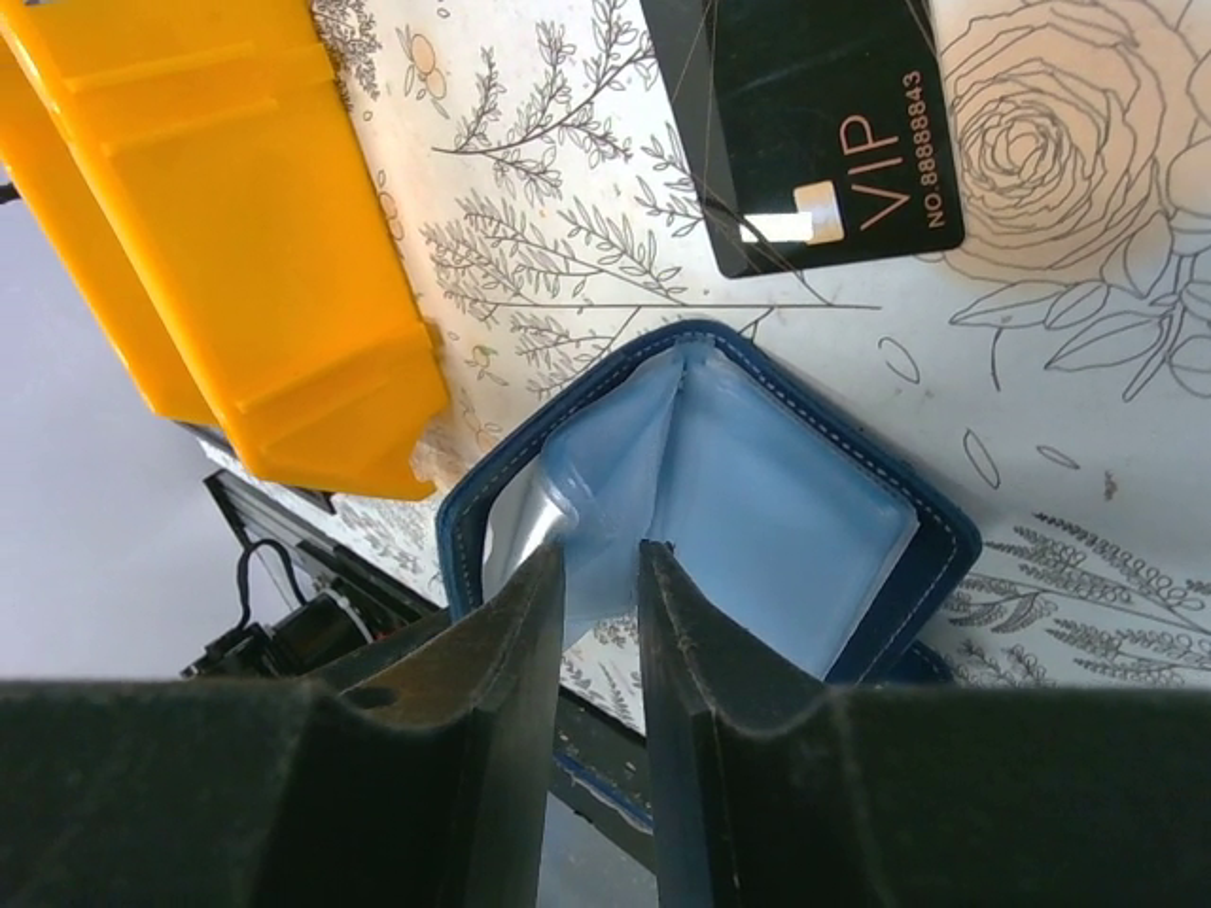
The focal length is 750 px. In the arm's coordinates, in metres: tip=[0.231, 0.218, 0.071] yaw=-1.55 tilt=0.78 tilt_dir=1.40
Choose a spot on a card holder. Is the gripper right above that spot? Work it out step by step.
Card holder: pixel (687, 445)
Where the gripper would land: (740, 450)
Gap right in the image ≈ -0.010 m
Gap up in the image ≈ -0.002 m
Image right, in the arm's axes = (cos(yaw), sin(yaw)) = (cos(-1.55), sin(-1.55)) = (0.021, -1.000)
Image up, in the arm's axes = (-sin(yaw), cos(yaw)) = (1.000, 0.021)
Move = gap right * image right + gap up * image up = -0.010 * (0.021, -1.000) + (-0.002) * (1.000, 0.021) = (-0.002, 0.010) m
New position = tip + move = (0.231, 0.218) + (-0.002, 0.010) = (0.229, 0.228) m
Distance to move = sqrt((-0.002)^2 + 0.010^2) = 0.010 m
Lined up (within 0.02 m)? 0.010 < 0.02, so yes
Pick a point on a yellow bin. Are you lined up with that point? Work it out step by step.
Yellow bin: pixel (199, 118)
Where the gripper would land: (740, 450)
Gap right in the image ≈ -0.156 m
Gap up in the image ≈ 0.050 m
Image right, in the arm's axes = (cos(yaw), sin(yaw)) = (cos(-1.55), sin(-1.55)) = (0.021, -1.000)
Image up, in the arm's axes = (-sin(yaw), cos(yaw)) = (1.000, 0.021)
Move = gap right * image right + gap up * image up = -0.156 * (0.021, -1.000) + 0.050 * (1.000, 0.021) = (0.047, 0.157) m
New position = tip + move = (0.231, 0.218) + (0.047, 0.157) = (0.278, 0.375) m
Distance to move = sqrt(0.047^2 + 0.157^2) = 0.164 m
Lined up (within 0.02 m)? 0.164 >= 0.02, so no
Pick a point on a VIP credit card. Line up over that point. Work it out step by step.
VIP credit card: pixel (808, 104)
Where the gripper would land: (740, 450)
Gap right in the image ≈ -0.001 m
Gap up in the image ≈ 0.074 m
Image right, in the arm's axes = (cos(yaw), sin(yaw)) = (cos(-1.55), sin(-1.55)) = (0.021, -1.000)
Image up, in the arm's axes = (-sin(yaw), cos(yaw)) = (1.000, 0.021)
Move = gap right * image right + gap up * image up = -0.001 * (0.021, -1.000) + 0.074 * (1.000, 0.021) = (0.074, 0.003) m
New position = tip + move = (0.231, 0.218) + (0.074, 0.003) = (0.305, 0.221) m
Distance to move = sqrt(0.074^2 + 0.003^2) = 0.074 m
Lined up to begin with (within 0.02 m)? 0.074 >= 0.02, so no
